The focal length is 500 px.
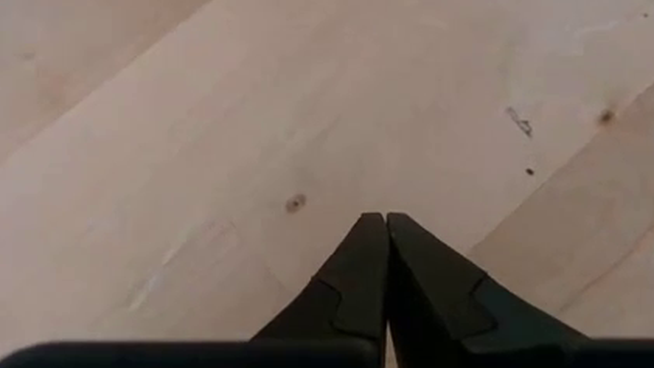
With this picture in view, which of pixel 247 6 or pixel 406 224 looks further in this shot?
pixel 247 6

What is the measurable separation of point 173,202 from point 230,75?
36 millimetres

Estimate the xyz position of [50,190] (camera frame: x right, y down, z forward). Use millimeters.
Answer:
(-70, 1, 128)

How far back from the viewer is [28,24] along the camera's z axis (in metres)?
0.132

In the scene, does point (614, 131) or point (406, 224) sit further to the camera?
point (614, 131)

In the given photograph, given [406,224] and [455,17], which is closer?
[406,224]

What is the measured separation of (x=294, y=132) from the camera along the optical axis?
130 millimetres

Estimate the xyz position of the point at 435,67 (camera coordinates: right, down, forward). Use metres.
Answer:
(0.029, -0.031, 0.132)

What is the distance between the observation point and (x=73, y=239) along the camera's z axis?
0.417 feet

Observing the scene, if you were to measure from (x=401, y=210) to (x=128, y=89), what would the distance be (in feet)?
0.253

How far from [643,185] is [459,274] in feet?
0.275

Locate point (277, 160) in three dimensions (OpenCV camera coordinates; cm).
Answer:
(-1.3, -0.6, 12.9)

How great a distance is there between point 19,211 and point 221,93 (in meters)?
0.058

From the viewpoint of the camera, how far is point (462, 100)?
13.1 centimetres

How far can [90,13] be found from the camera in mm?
132

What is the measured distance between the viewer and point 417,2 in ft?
0.437

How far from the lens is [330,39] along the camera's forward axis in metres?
0.132

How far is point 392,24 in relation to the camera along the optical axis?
0.133 m

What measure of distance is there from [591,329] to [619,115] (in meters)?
0.056

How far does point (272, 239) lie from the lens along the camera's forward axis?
0.127 m

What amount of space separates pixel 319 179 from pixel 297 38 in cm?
3.8
